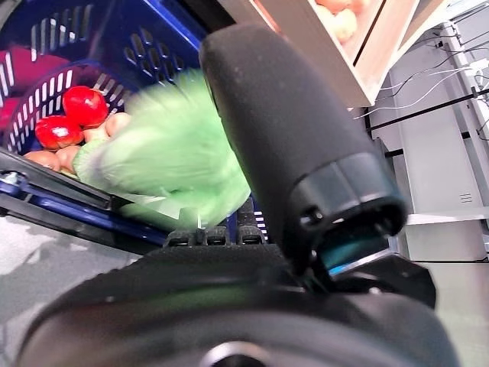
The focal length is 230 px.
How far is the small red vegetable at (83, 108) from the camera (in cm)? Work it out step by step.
True size ≈ 6.8 cm
Opposite edges: (76, 123), (93, 89)
Size in pixels = sqrt((93 - 76)^2 + (123 - 89)^2) = 38 px
Distance = focal length * true size / size in pixels = 230 * 6.8 / 38 = 41.2 cm
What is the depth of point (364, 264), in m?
0.058
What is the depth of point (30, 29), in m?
0.248
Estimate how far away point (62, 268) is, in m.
0.447
